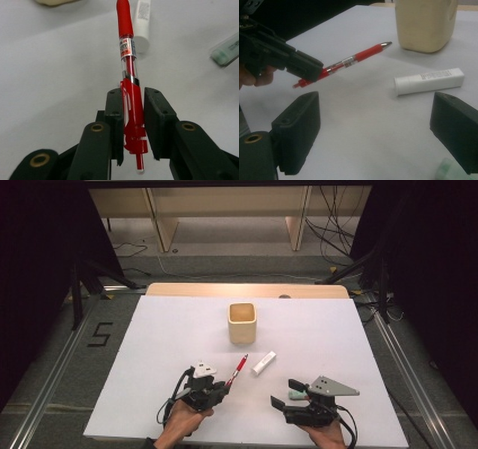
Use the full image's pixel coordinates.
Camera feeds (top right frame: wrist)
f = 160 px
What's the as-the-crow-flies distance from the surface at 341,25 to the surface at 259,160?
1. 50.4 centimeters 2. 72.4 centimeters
1
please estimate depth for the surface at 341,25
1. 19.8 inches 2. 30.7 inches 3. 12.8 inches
1
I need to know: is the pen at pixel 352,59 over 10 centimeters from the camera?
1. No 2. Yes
2
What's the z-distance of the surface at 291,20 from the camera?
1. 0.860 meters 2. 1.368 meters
1
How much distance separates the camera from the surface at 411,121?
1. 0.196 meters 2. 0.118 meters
1
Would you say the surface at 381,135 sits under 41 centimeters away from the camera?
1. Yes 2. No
1
